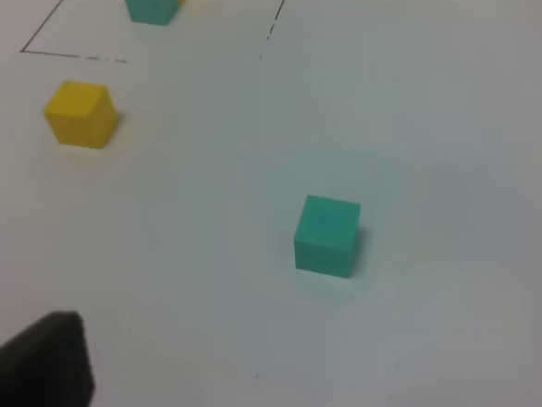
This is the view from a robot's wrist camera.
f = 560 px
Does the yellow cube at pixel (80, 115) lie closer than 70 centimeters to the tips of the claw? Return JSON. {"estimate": true}
